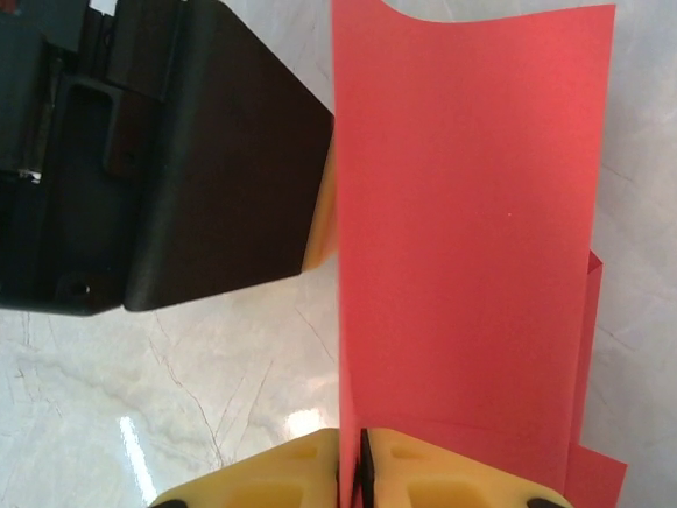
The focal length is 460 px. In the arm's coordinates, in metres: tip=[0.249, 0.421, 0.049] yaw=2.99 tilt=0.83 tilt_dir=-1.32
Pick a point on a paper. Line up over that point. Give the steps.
Paper: at (467, 126)
Where the gripper would land: (406, 441)
Error right in the image ≈ 0.026 m
Error up in the image ≈ 0.081 m
Image right, in the arm's axes = (cos(yaw), sin(yaw)) = (cos(2.99), sin(2.99)) = (-0.989, 0.151)
Image up, in the arm's axes = (-sin(yaw), cos(yaw)) = (-0.151, -0.989)
Move = error right * image right + error up * image up = 0.026 * (-0.989, 0.151) + 0.081 * (-0.151, -0.989) = (-0.038, -0.076) m
Goal = tip + move = (0.249, 0.421) + (-0.038, -0.076) = (0.211, 0.345) m
Length of the move = sqrt((-0.038)^2 + (-0.076)^2) = 0.085 m
Already lined up (within 0.02 m)? 0.085 >= 0.02, so no
